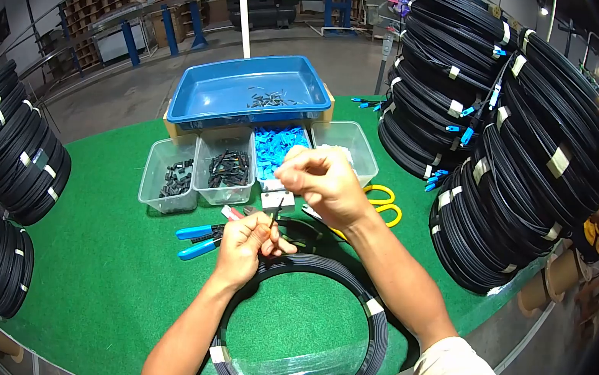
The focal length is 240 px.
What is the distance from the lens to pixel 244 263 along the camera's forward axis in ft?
0.892

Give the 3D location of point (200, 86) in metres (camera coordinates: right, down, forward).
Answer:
(-0.273, -0.285, 0.578)

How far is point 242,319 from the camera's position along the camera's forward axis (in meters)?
0.329

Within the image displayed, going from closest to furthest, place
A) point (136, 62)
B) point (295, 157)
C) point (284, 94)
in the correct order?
point (295, 157), point (284, 94), point (136, 62)

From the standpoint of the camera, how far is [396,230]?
0.450 m

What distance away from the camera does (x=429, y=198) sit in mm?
499

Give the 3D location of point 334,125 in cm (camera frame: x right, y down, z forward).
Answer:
(9.3, -16.1, 60.4)

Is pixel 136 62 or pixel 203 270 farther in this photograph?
pixel 136 62

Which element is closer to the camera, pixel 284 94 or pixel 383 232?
pixel 383 232

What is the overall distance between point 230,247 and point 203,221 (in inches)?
7.40

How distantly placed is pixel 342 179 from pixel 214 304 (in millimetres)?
220

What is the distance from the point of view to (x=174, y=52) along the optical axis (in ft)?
9.741

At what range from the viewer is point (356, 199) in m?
0.251

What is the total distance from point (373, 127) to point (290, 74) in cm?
28.3

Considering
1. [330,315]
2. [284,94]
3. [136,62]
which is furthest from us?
[136,62]

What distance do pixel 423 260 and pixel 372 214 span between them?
238 mm

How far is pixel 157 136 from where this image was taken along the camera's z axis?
60.2cm

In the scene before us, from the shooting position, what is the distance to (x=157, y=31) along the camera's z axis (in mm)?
3200

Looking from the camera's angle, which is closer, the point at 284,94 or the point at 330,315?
the point at 330,315

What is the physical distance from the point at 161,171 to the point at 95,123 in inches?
81.04

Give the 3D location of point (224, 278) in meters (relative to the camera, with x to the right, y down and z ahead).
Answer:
(-0.091, 0.115, 0.269)

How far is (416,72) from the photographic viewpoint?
0.393m

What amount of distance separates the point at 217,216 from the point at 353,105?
1.706 ft
